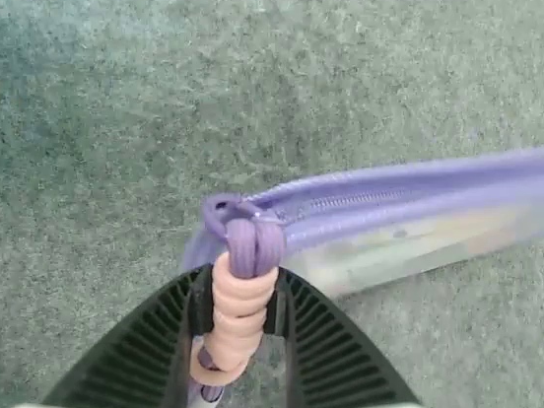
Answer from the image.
Q: Can you estimate how far the spot at pixel 82,188 is from the spot at pixel 338,96 in centimeters?
A: 16.3
Q: Does the spot at pixel 504,120 lie farther from the camera than the spot at pixel 439,402? Reply YES or NO.
A: YES
Q: In terms of distance to the camera, which is greater: the spot at pixel 82,188 or the spot at pixel 338,96?
A: spot at pixel 338,96
Q: Compute the depth of the spot at pixel 84,46 in camera coordinates. Answer in centimeters.
A: 23.2
Q: Q: distance between the spot at pixel 504,120 and the spot at pixel 84,46 in centimeters?
A: 29.4
Q: Please determine how far apart the spot at pixel 152,174 and the spot at pixel 52,143 are. Answer in centimeters.
A: 5.0
